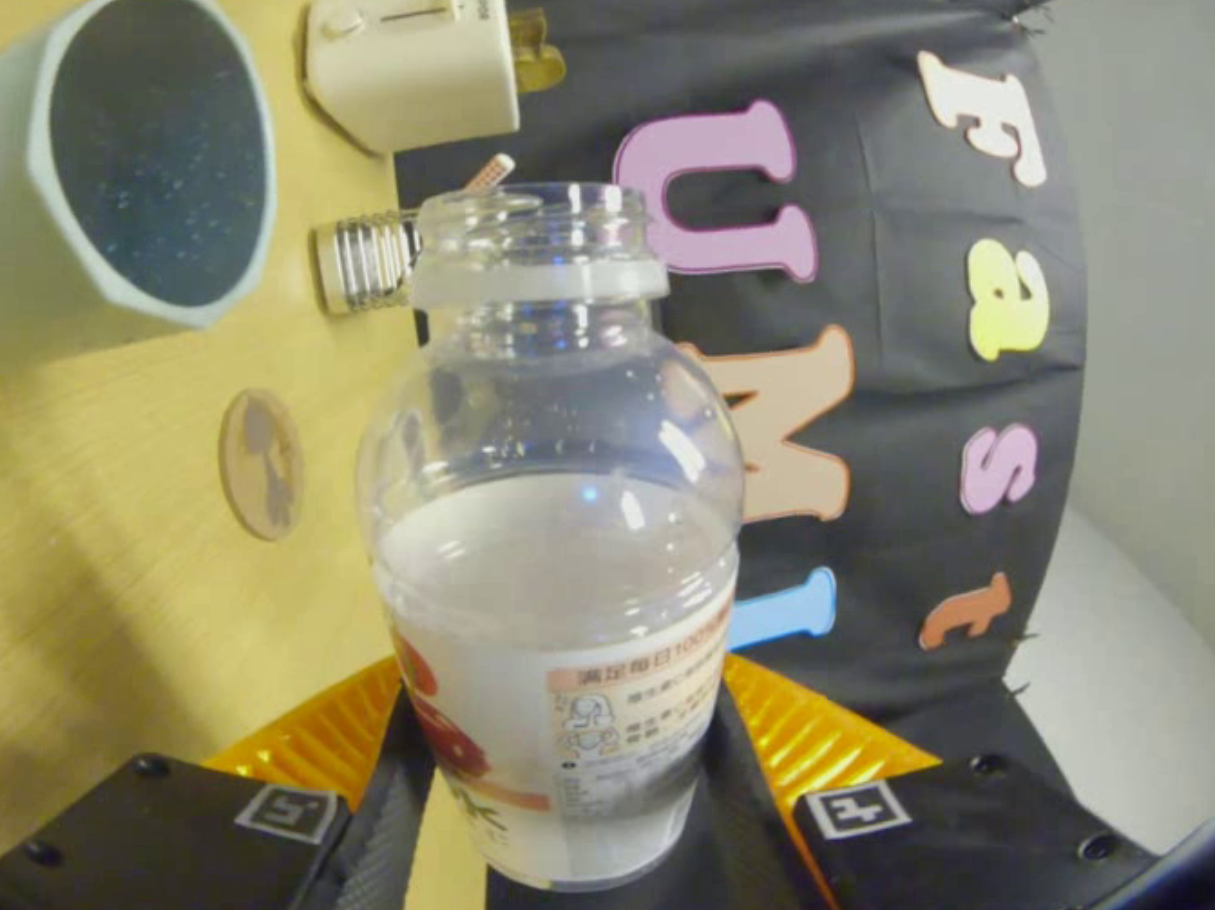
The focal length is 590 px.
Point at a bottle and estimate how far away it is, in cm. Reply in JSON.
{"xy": [545, 456], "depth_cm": 8.5}
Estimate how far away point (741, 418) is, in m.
0.870
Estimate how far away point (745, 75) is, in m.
0.762
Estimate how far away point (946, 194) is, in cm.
84.7
